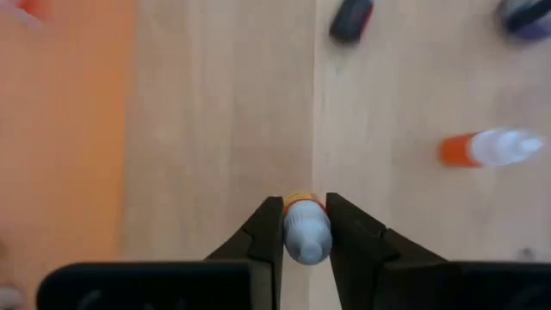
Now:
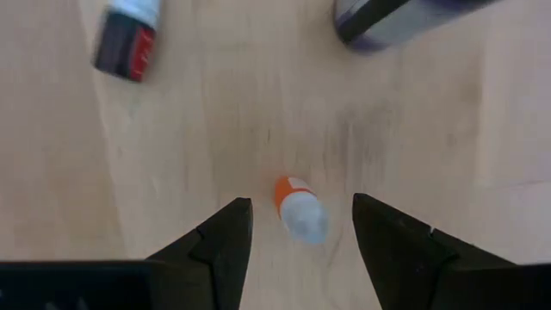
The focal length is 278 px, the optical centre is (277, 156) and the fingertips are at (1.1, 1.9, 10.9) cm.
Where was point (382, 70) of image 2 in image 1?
[541, 54]
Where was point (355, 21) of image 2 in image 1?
[526, 14]
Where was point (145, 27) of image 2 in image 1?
[370, 4]
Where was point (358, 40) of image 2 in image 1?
[525, 29]
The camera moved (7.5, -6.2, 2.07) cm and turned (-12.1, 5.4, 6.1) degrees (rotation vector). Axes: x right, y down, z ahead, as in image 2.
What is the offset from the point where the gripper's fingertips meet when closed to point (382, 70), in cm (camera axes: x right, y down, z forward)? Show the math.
In image 1: (541, 54)
Lens distortion: small
Corrected for the turn = (541, 54) rotated by (12.1, -5.4, -6.1) degrees = (506, -35)
Disparity in x = 506 - 382 = 124 px
Pixels from centre = 506 - 277 = 229 px
Depth = (focal length * move right - pixels from centre * move ahead) / disparity = (278 * 7.5 - 229 * 2.07) / 124 = (2085 - 474.03) / 124 = 1610.97 / 124 = 13.0 cm
Right of the camera = (x - centre x) * depth / focal length = (382 - 277) * 13.0 / 278 = 4.9 cm
Down from the camera = (y - centre y) * depth / focal length = (70 - 156) * 13.0 / 278 = -4.0 cm
From the fingertips = (right, down, depth) - fingertips = (4.9, -4.0, 13.0) - (1.1, 1.9, 10.9) = (3.8, -5.9, 2.1) cm
Is that point where the fingertips would close? no
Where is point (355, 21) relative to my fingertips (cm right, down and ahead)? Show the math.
In image 1: (526, 14)
Lens distortion: small
Corrected for the turn = (526, 14) rotated by (12.1, -5.4, -6.1) degrees = (494, -82)
Disparity in x = 494 - 355 = 139 px
Pixels from centre = 494 - 277 = 217 px
Depth = (focal length * move right - pixels from centre * move ahead) / disparity = (278 * 7.5 - 217 * 2.07) / 139 = (2085 - 449.19) / 139 = 1635.81 / 139 = 11.8 cm
Right of the camera = (x - centre x) * depth / focal length = (355 - 277) * 11.8 / 278 = 3.3 cm
Down from the camera = (y - centre y) * depth / focal length = (21 - 156) * 11.8 / 278 = -5.7 cm
From the fingertips = (right, down, depth) - fingertips = (3.3, -5.7, 11.8) - (1.1, 1.9, 10.9) = (2.2, -7.6, 0.9) cm
Is that point where the fingertips would close? no
